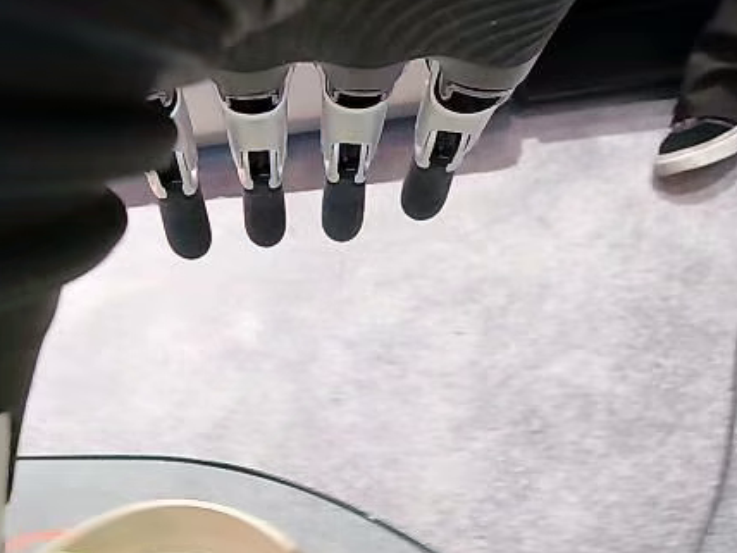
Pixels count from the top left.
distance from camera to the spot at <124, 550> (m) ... 0.227
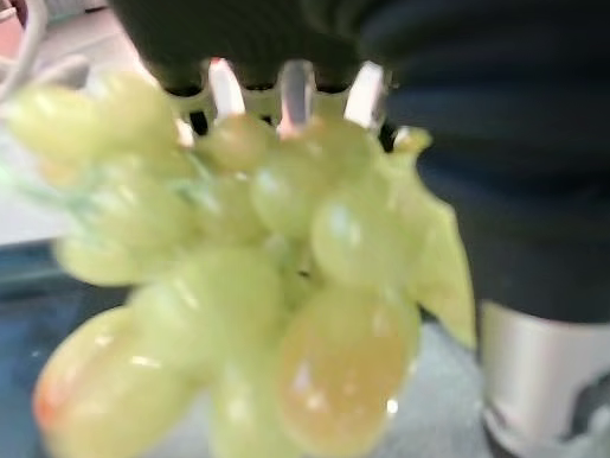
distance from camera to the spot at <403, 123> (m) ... 0.055
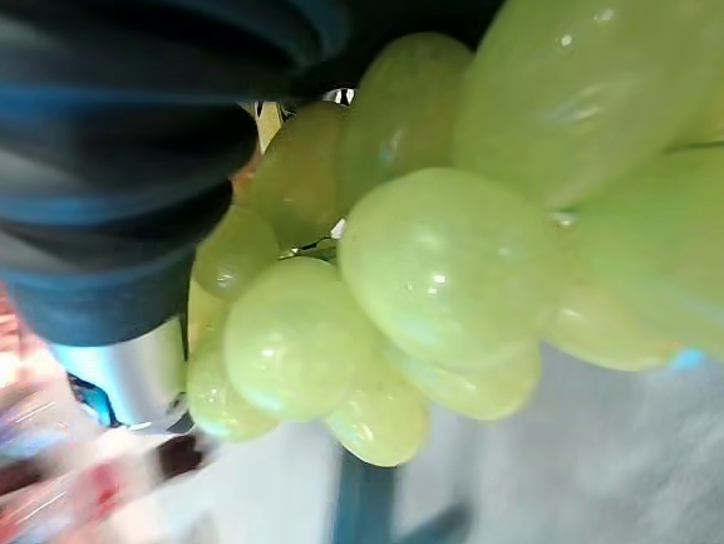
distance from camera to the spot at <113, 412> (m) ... 0.083
